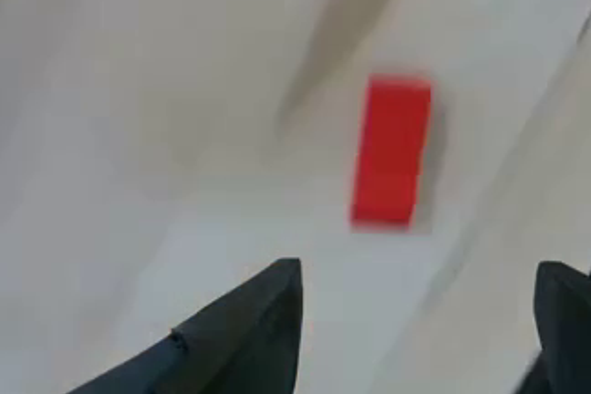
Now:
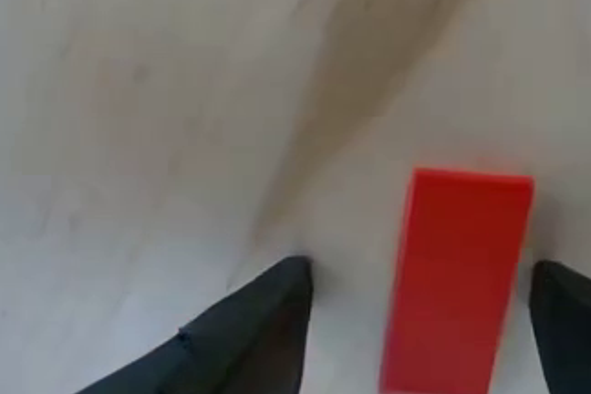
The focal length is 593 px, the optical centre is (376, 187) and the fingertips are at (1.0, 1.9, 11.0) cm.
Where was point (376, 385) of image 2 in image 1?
[349, 209]
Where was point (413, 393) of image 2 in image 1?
[370, 214]
